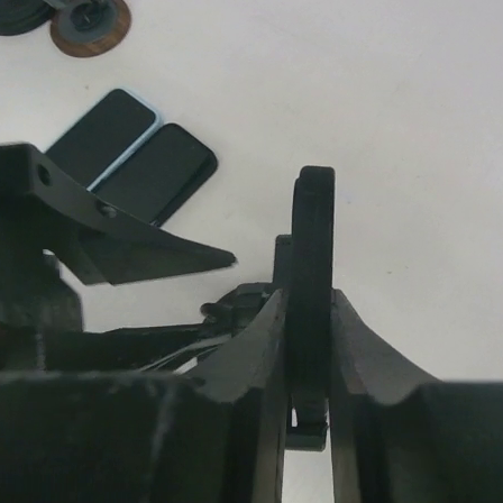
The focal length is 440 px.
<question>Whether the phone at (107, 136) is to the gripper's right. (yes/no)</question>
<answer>no</answer>
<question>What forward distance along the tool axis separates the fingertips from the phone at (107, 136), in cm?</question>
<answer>Approx. 28.5 cm.</answer>
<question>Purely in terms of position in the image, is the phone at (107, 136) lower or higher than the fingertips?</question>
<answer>Higher.</answer>
